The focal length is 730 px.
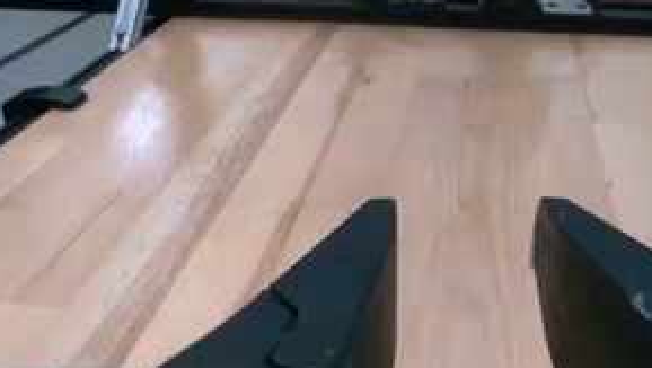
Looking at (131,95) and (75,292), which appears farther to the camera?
(131,95)

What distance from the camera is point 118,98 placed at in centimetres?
61.5

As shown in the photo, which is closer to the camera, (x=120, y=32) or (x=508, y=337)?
(x=508, y=337)

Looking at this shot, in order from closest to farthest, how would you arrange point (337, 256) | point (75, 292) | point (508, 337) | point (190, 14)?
point (337, 256), point (508, 337), point (75, 292), point (190, 14)

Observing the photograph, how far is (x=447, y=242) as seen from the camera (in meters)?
0.417

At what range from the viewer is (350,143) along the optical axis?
1.723ft

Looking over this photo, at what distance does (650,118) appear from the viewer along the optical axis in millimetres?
541

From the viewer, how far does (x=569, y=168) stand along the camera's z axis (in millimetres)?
482

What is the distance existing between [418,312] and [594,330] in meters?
0.292

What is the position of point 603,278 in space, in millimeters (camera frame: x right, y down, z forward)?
(30, 10, 78)

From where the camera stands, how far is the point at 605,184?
463mm

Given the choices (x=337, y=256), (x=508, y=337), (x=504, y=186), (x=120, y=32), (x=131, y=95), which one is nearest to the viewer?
(x=337, y=256)

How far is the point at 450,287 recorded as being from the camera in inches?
15.14

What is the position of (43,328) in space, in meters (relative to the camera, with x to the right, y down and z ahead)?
(-0.136, 0.069, 0.377)

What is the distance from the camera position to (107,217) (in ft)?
1.503

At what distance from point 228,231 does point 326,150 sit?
0.369 feet

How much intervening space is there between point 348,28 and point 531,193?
35.0 cm

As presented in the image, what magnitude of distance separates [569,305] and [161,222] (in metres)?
0.382

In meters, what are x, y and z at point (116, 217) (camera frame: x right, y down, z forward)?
(-0.125, 0.019, 0.458)

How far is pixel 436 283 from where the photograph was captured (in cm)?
38.9

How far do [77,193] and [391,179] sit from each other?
200mm

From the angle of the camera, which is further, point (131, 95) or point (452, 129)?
point (131, 95)

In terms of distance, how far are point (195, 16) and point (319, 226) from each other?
438mm
